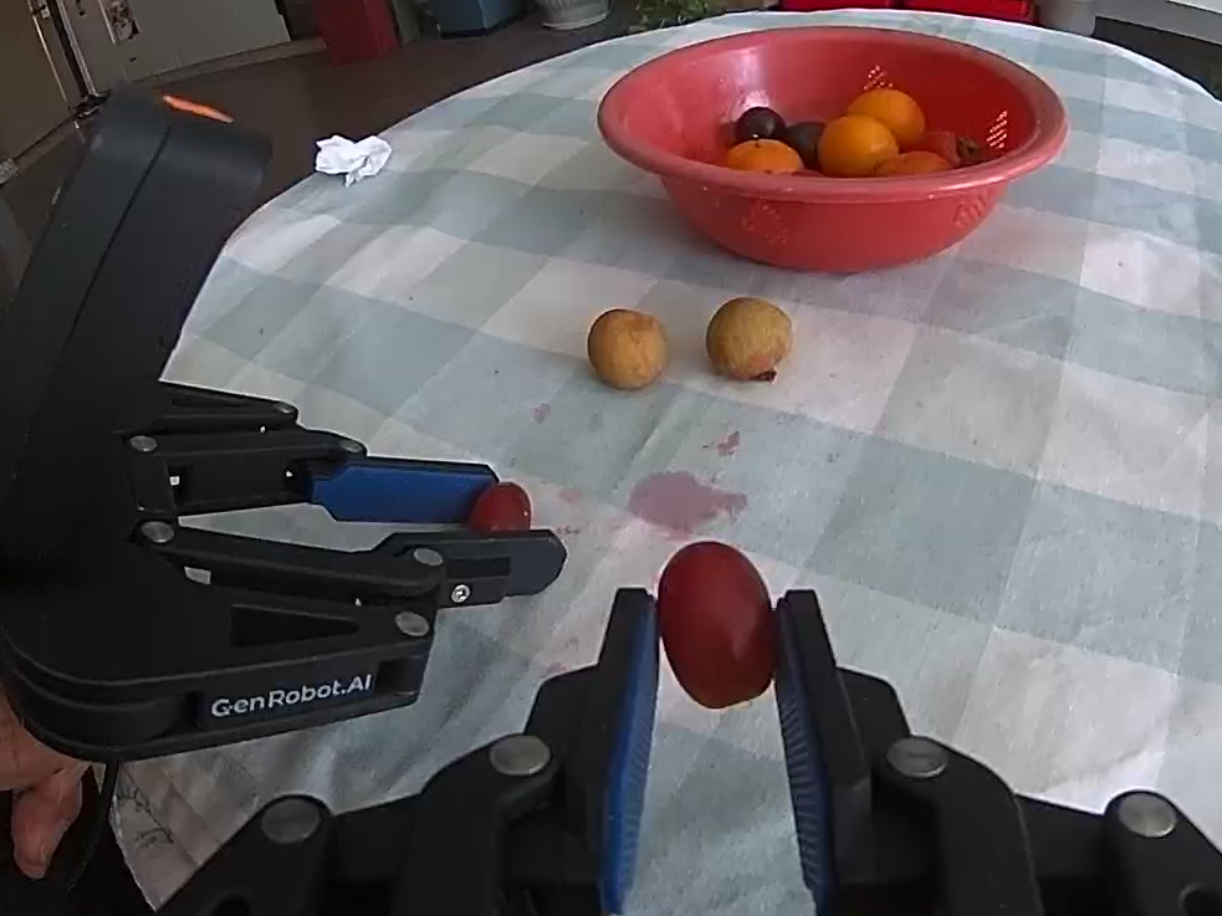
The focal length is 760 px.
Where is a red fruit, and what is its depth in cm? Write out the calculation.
Pixel: (719, 632)
Endpoints: (693, 543), (740, 701)
Apparent size = sqrt((740 - 693)^2 + (701 - 543)^2) = 165 px
Physical size ≈ 2.7 cm
Depth = focal length * physical size / apparent size = 760 * 2.7 / 165 = 12.4 cm
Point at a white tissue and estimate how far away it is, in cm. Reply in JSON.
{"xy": [338, 154], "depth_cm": 41.0}
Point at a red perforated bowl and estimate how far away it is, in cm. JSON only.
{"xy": [670, 116], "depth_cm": 33.8}
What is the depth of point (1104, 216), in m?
0.311
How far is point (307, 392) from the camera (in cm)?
28.3
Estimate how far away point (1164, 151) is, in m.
0.356
